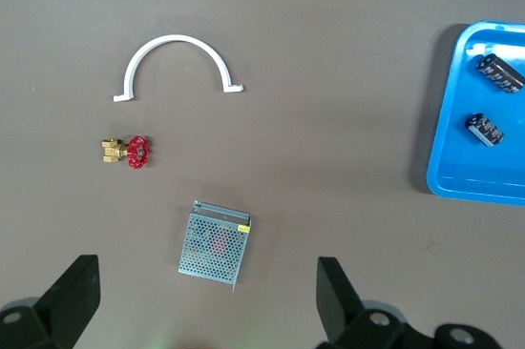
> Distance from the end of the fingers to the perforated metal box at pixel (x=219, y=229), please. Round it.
0.44 m, roughly.
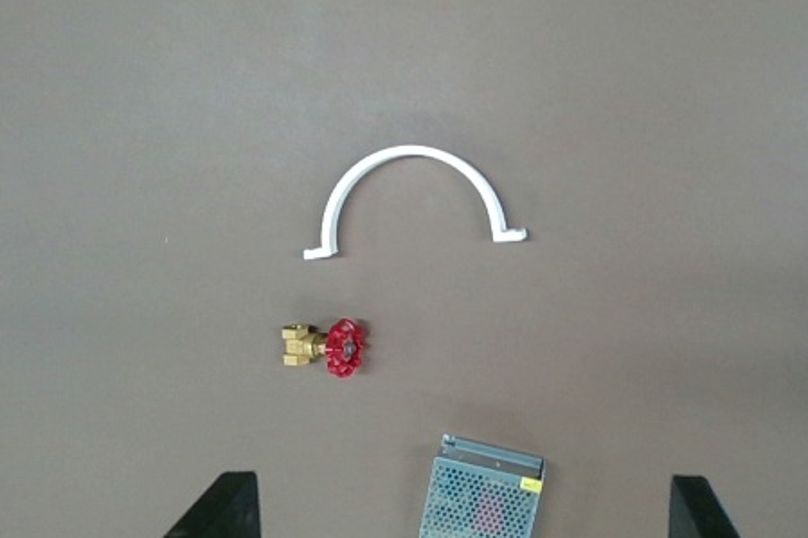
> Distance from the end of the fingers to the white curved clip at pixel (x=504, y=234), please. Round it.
0.45 m, roughly.
